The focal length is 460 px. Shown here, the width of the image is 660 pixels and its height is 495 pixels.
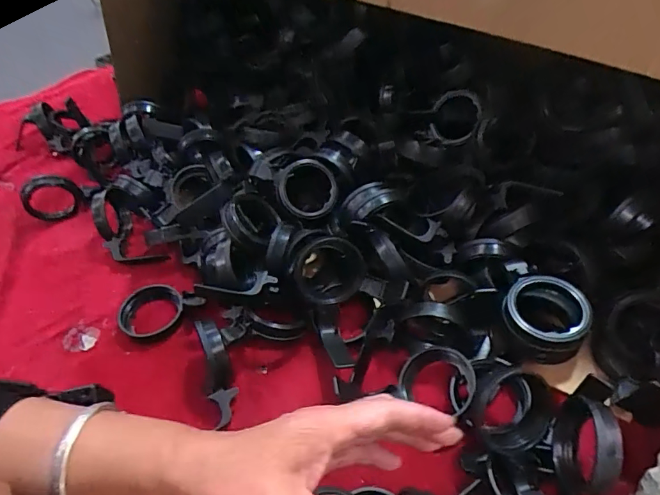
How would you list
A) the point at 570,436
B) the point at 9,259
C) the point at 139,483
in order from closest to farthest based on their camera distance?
the point at 139,483 → the point at 570,436 → the point at 9,259

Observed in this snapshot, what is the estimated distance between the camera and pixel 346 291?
0.498 meters

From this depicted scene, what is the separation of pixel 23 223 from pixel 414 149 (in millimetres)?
599

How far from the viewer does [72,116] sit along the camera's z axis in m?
0.863

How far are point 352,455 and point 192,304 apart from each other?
0.324 meters

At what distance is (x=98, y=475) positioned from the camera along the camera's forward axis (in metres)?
0.239

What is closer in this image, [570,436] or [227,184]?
[570,436]

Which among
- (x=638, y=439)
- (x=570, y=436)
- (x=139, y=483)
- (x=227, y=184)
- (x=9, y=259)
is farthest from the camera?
(x=9, y=259)

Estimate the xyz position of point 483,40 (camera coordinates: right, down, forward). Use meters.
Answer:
(0.166, -0.224, 0.503)

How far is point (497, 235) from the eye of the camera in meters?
0.472

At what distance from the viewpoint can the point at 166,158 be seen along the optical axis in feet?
2.314

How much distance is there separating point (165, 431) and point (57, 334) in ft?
1.241

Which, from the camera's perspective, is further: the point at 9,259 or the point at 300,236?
the point at 9,259

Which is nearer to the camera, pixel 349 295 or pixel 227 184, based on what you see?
pixel 349 295

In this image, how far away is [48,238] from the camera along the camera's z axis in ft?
2.224

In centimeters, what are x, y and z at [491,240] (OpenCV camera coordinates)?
(16.5, -0.8, 47.5)

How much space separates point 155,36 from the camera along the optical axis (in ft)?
2.654

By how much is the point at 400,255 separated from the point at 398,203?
0.057 m

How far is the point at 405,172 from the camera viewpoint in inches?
20.77

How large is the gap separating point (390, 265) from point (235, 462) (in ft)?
1.012

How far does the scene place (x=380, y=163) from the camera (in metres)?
0.546

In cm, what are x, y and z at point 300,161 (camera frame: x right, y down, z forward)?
(-3.5, -10.2, 54.8)

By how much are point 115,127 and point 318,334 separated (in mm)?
511
